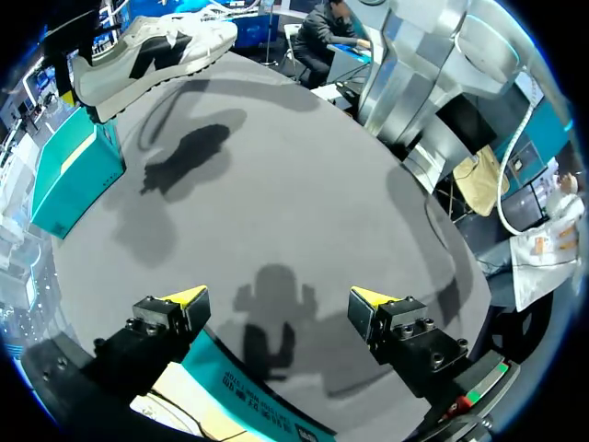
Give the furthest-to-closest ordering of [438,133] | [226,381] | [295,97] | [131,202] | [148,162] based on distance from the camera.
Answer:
1. [438,133]
2. [295,97]
3. [148,162]
4. [131,202]
5. [226,381]

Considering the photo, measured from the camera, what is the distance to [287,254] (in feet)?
1.110

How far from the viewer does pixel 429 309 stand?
0.326 m

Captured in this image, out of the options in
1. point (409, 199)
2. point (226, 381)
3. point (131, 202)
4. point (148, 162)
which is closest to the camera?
point (226, 381)

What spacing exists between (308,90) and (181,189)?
499 mm

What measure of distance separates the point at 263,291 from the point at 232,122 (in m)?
0.405

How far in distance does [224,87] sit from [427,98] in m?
0.758

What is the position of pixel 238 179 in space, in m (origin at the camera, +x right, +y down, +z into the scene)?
(-0.101, -0.084, 0.381)

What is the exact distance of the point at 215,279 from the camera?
0.305m

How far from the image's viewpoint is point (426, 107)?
0.540 meters

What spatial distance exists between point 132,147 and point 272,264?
49.0 centimetres

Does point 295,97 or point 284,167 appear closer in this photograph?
point 284,167

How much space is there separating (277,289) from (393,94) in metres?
0.775

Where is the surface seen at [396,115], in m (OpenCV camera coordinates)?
(0.444, -0.433, 0.631)

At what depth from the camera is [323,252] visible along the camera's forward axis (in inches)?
13.69

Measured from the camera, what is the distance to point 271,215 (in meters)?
0.362

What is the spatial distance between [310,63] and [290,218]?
1550 mm

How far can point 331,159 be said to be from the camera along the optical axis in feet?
1.416

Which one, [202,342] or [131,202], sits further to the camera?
[131,202]

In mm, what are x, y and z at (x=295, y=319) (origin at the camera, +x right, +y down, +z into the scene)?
(12, 167, 298)

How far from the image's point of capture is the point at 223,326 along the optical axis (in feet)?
0.908

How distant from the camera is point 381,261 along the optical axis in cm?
35.6

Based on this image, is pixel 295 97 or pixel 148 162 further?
pixel 295 97
